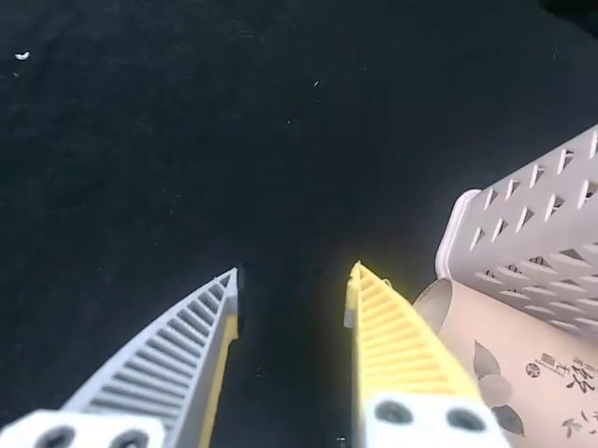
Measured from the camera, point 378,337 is 4 inches away.
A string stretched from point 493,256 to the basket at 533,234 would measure 1 inch.
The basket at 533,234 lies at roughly 7 inches from the camera.
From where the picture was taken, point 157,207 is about 8 inches away.
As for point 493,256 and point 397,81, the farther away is point 397,81.
